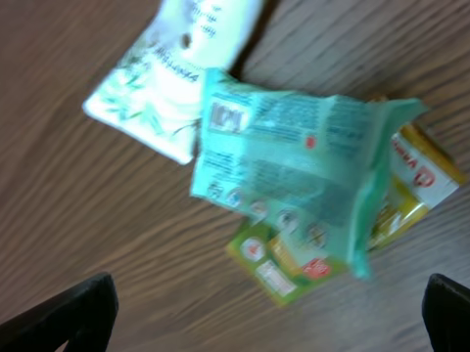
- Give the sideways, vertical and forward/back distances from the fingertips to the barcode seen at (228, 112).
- Left 2.3 cm, up 2.8 cm, forward 10.8 cm.
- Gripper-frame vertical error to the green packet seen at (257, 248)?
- Down 5.0 cm.
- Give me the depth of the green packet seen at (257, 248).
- Around 19.2 cm.
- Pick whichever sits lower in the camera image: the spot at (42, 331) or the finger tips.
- The spot at (42, 331).
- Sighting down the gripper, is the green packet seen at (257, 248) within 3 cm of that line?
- No.
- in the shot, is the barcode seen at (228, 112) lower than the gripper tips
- No.
